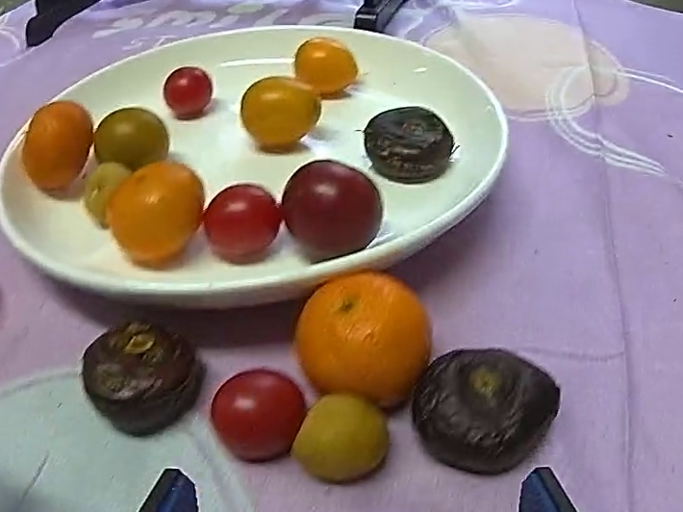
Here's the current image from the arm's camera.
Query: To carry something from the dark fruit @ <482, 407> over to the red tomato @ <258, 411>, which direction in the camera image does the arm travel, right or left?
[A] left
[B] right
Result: A
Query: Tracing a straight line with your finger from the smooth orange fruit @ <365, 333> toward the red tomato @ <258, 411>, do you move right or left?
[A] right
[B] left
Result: B
